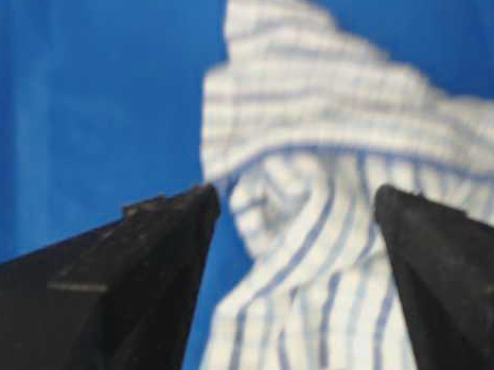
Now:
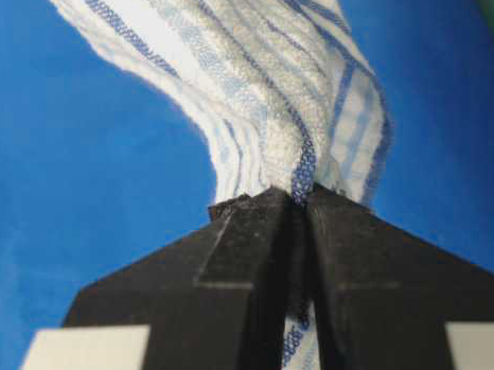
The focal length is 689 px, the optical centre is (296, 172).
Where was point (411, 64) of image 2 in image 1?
out of view
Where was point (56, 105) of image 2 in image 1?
out of view
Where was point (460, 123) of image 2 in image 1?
out of view
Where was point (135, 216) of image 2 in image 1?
[195, 51]
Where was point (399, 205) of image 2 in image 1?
out of view
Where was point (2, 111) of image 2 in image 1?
out of view
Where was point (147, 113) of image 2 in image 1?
out of view
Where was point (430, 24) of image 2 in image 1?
out of view
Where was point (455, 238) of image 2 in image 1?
out of view
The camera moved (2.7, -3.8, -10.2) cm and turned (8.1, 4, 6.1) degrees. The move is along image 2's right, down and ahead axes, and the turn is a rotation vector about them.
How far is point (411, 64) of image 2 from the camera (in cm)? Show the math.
In image 1: out of view, so can't triangulate
Estimated depth ≈ 57.5 cm
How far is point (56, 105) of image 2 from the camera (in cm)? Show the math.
In image 1: out of view, so can't triangulate
Estimated depth ≈ 53.3 cm
